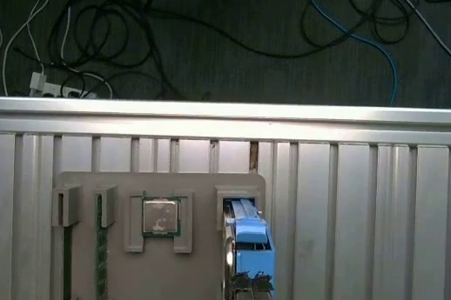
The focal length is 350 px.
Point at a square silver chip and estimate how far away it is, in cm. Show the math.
Location: (159, 210)
Opposite edges: (161, 198), (161, 235)
Apparent span = 235 − 198 = 37 px
Physical span ≈ 3.5 cm
Depth = focal length × physical span ÷ apparent span = 350 × 3.5 ÷ 37 = 33.1 cm
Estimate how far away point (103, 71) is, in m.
1.14
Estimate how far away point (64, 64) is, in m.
1.14
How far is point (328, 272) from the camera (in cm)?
34.2
